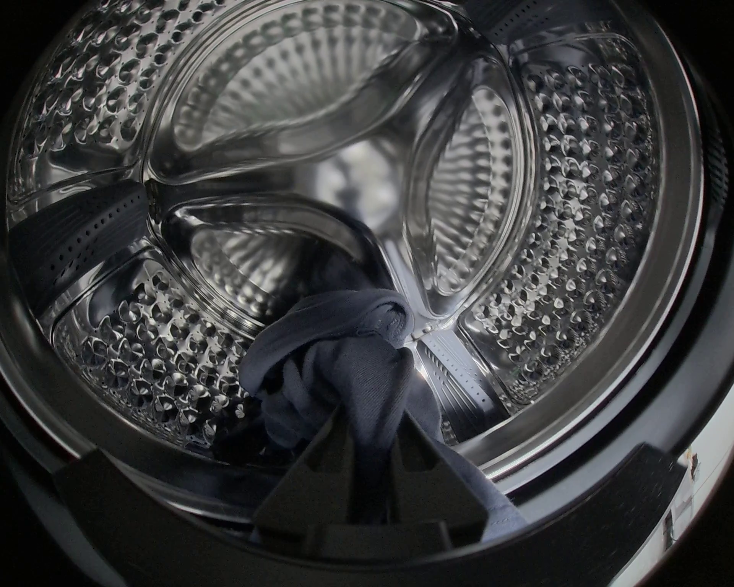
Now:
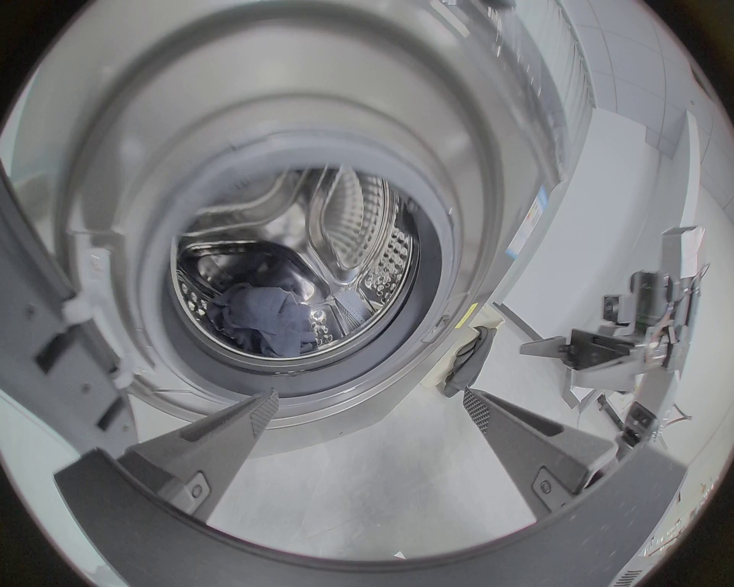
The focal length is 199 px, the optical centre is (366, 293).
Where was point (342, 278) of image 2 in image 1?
[438, 308]
